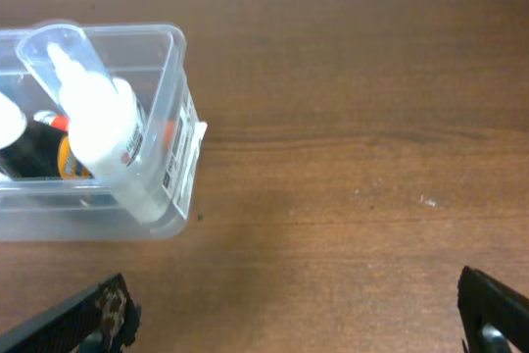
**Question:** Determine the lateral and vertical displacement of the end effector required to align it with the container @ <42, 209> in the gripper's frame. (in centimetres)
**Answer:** To center the container @ <42, 209> on the tool axis, the gripper moves 15.4 cm to the left and 3.3 cm down.

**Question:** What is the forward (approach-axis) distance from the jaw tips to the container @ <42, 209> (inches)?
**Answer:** 4.1 in in the pointing direction.

